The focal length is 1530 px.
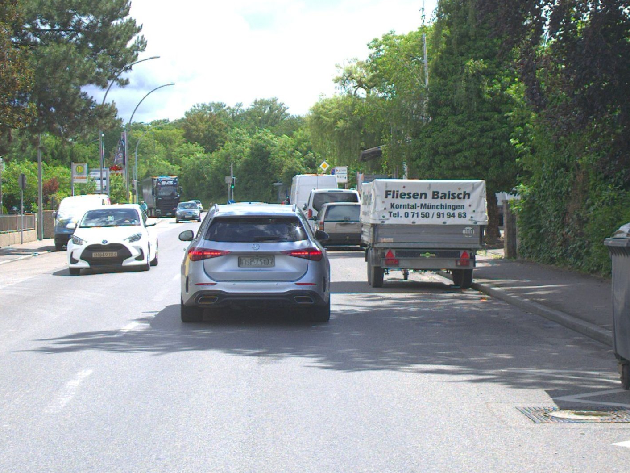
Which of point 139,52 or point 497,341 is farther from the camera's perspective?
point 139,52

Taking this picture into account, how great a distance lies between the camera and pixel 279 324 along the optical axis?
18429 mm

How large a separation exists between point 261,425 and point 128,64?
40.4 m

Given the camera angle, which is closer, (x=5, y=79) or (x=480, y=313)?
(x=480, y=313)

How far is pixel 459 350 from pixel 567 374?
82.4 inches

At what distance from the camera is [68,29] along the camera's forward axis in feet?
168

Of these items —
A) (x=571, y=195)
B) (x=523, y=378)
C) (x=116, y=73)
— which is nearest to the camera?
(x=523, y=378)

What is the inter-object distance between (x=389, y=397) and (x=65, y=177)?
61.1m

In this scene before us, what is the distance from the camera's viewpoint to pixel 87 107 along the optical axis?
5069 cm

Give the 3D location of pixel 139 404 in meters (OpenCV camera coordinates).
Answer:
(-1.30, 1.24, 11.35)

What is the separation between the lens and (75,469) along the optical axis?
28.4ft

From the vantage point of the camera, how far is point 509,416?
35.6 feet

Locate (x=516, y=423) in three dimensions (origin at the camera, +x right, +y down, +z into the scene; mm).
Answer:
(1378, 1271, 10535)

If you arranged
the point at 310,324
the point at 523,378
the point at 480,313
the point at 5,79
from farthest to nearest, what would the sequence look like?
the point at 5,79 > the point at 480,313 > the point at 310,324 > the point at 523,378

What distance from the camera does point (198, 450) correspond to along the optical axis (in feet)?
30.2

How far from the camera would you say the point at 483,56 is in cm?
4305

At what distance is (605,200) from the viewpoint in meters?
26.2

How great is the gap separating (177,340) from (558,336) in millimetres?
4309

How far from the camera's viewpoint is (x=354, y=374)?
1364 centimetres

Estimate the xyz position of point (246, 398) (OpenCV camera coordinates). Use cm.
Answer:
(-52, 123, 1169)

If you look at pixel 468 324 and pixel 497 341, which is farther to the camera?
pixel 468 324

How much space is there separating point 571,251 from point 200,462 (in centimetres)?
2114

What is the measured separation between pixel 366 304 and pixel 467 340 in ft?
17.3
